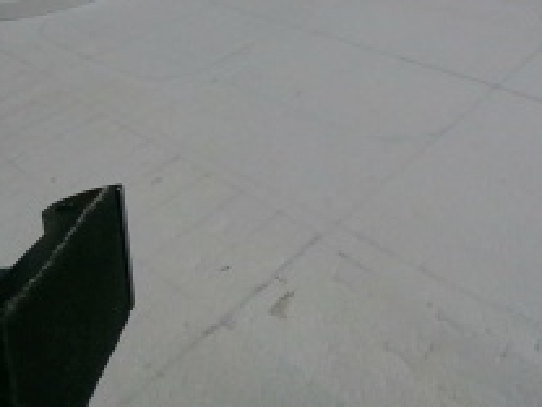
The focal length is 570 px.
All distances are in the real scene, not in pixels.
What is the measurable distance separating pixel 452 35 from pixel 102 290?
0.917ft

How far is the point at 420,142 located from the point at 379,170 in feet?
0.088

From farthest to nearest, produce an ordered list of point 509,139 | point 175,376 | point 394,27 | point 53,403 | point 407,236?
point 394,27, point 509,139, point 407,236, point 175,376, point 53,403

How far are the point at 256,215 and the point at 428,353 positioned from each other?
0.081 m

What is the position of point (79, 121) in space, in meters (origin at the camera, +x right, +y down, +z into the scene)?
(-0.092, -0.040, 0.275)

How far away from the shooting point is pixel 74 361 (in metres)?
0.082

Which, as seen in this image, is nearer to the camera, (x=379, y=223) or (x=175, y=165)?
(x=379, y=223)

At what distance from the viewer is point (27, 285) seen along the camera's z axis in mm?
72

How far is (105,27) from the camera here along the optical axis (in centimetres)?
36.5

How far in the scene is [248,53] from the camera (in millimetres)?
318

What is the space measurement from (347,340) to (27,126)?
0.193 metres

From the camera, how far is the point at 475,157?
0.739 feet

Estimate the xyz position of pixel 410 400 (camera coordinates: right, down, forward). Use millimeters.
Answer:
(36, 51, 147)

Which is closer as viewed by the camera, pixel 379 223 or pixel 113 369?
pixel 113 369

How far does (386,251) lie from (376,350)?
0.132 ft

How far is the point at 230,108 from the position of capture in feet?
0.891

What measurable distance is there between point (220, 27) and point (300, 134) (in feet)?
0.445

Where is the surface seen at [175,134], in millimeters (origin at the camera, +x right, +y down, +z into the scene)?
(-43, -31, 258)

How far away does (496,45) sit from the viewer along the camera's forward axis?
0.301 metres

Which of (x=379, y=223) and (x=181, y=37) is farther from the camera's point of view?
(x=181, y=37)

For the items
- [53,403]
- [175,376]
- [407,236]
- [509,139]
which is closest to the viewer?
[53,403]

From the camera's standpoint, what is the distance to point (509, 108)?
252 millimetres

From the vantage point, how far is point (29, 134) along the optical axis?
0.268 meters
